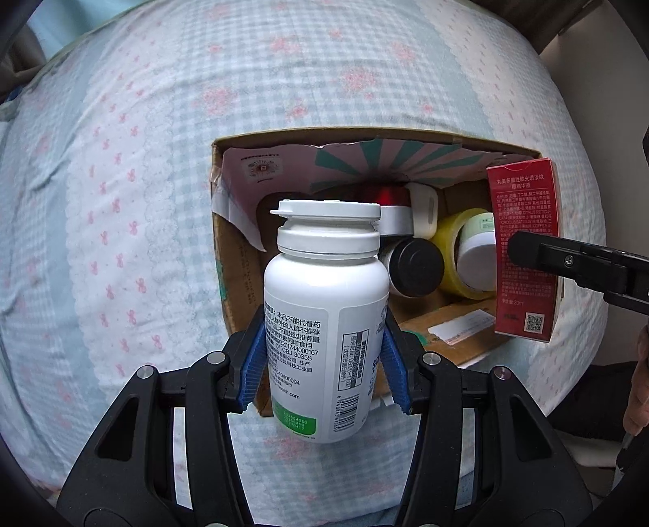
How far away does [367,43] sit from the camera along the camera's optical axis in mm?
253

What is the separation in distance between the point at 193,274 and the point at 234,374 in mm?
170

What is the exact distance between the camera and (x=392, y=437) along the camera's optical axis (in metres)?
0.223

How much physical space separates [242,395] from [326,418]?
36 mm

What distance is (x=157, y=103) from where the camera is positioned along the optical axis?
8.23 inches

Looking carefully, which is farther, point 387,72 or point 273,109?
point 387,72

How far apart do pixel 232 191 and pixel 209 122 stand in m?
0.134

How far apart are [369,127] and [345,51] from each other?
0.672ft

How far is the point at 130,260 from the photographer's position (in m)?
0.197

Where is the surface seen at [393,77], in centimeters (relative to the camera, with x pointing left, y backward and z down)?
(-8.7, -25.3, -21.6)

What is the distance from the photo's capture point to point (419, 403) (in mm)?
62

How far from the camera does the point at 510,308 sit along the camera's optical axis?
10.9 centimetres

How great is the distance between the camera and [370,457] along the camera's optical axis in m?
0.216

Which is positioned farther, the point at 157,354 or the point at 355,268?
the point at 157,354

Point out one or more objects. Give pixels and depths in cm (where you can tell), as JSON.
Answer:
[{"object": "white pill bottle", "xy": [324, 316], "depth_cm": 7.3}, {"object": "wall", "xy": [600, 101]}, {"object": "open cardboard box", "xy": [231, 292], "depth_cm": 12.8}, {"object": "black-lidded jar", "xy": [415, 266], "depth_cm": 19.6}, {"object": "blue checked sheet", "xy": [121, 161], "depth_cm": 20.0}]

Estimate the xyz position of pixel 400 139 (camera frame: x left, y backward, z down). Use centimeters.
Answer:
(-5.2, -15.4, -7.5)

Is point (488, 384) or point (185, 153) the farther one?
point (185, 153)

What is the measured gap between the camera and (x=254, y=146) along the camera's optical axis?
0.461ft
